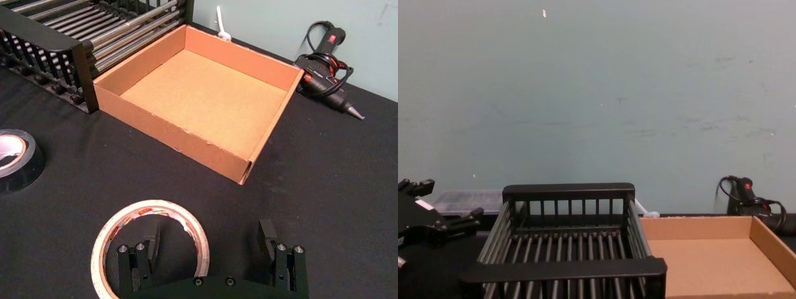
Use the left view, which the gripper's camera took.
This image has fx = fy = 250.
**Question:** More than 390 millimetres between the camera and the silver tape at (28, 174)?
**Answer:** No.

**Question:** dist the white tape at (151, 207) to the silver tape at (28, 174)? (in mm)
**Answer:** 118 millimetres.

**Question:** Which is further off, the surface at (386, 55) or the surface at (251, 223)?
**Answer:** The surface at (386, 55).

